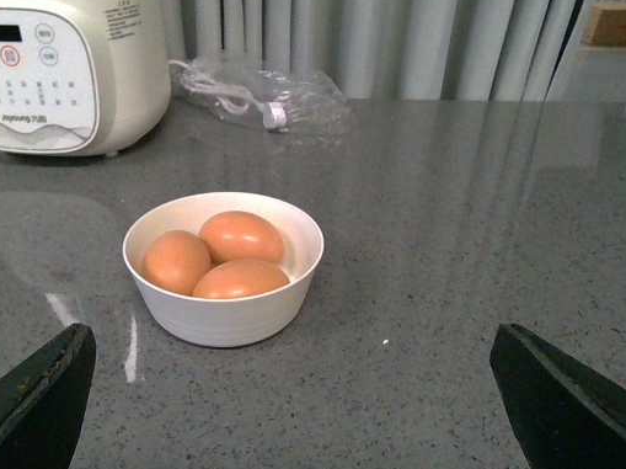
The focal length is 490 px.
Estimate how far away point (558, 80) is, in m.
0.700
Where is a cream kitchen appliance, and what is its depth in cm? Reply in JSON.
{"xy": [51, 27], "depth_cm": 41.8}
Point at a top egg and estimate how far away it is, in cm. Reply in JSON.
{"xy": [234, 234], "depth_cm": 31.0}
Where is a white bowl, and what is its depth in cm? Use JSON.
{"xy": [245, 320], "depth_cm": 25.6}
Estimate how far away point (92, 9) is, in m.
0.426
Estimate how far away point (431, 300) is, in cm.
31.4
